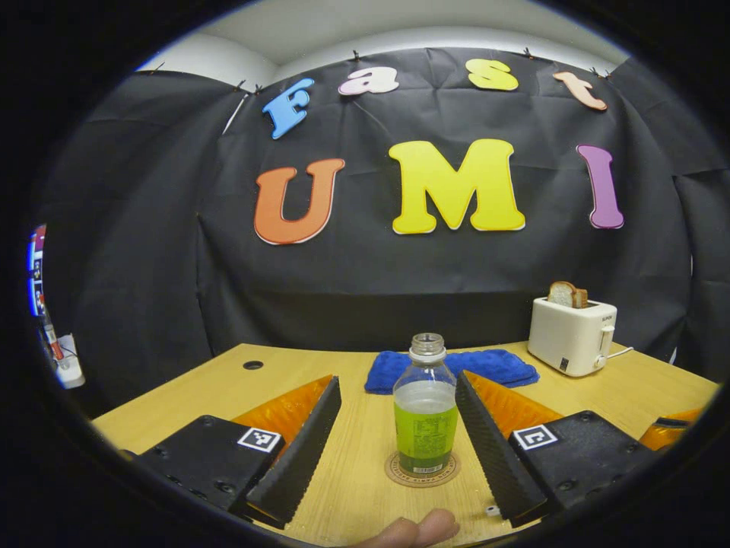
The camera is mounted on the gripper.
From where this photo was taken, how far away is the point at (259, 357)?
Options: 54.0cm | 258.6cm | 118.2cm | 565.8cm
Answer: 54.0cm
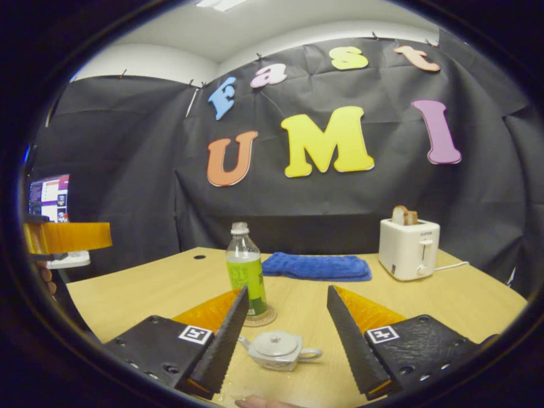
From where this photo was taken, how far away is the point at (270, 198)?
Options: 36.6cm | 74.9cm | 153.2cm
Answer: 74.9cm
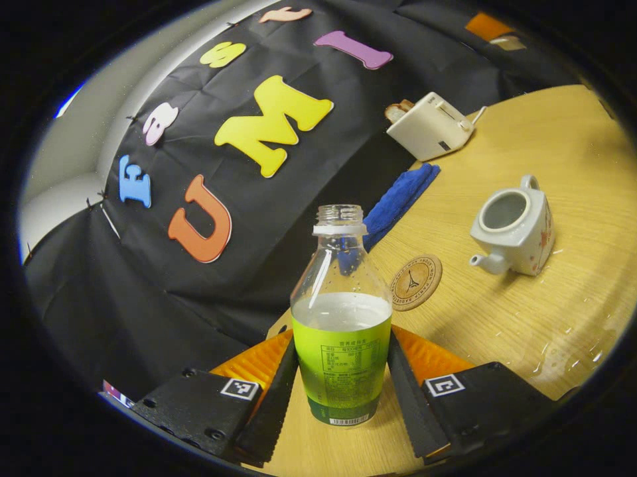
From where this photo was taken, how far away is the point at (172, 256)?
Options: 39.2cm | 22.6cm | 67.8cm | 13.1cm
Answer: 67.8cm
